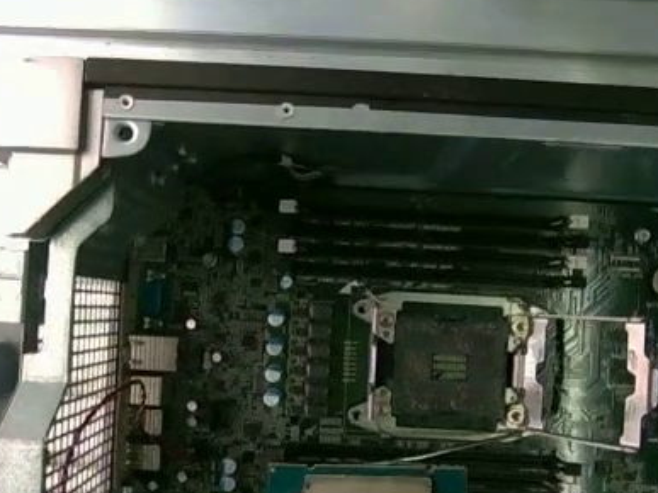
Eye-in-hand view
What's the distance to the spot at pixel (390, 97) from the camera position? 211 mm
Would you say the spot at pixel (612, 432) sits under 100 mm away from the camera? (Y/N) N
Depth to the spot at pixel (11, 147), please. 210 mm
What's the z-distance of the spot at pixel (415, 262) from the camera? 355 mm
